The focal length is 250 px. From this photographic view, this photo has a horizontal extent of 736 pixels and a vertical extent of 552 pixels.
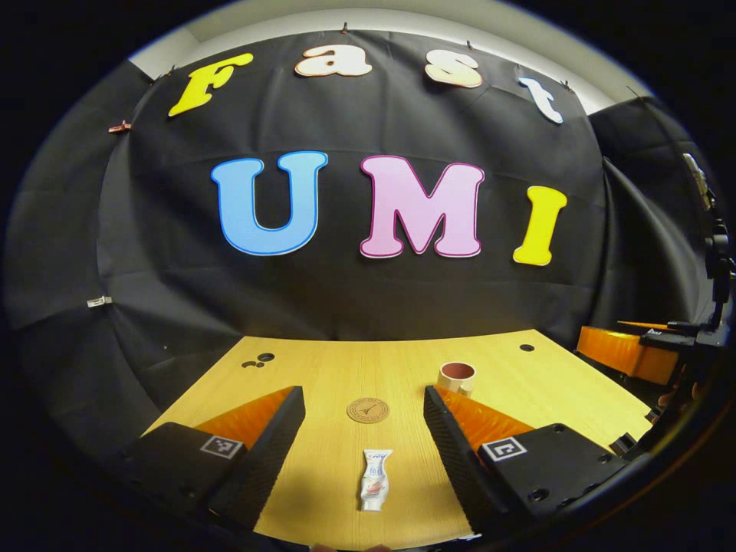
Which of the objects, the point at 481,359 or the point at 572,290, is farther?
the point at 572,290

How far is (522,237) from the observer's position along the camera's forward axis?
0.67 meters

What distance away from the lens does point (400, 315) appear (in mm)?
739

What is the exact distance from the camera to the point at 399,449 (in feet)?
1.06

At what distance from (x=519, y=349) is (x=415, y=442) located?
20.99 inches

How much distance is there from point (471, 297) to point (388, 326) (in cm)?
28.3

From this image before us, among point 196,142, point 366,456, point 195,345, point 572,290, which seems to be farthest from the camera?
point 572,290

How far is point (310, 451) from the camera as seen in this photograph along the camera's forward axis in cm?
30.8

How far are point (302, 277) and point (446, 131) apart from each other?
0.63 m

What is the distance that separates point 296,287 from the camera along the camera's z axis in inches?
27.05

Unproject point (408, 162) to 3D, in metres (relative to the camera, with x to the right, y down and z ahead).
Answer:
(0.108, -0.345, 0.591)

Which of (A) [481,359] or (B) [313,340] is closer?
(A) [481,359]

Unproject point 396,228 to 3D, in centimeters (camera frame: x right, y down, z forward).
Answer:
(7.8, -14.5, 64.9)

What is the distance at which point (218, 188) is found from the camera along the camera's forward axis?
0.56 m

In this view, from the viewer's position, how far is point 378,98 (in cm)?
52.5

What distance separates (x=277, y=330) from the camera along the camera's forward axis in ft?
2.41

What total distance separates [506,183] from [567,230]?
1.090 ft

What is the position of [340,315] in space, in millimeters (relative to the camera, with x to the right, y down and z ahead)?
(-85, 136, 731)

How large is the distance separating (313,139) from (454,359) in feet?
2.63

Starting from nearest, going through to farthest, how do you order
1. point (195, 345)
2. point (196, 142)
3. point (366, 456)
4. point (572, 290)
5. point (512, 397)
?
1. point (366, 456)
2. point (512, 397)
3. point (196, 142)
4. point (195, 345)
5. point (572, 290)

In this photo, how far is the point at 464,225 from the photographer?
65.1 cm

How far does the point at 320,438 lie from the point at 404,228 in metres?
0.59

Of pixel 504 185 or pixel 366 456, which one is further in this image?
pixel 504 185
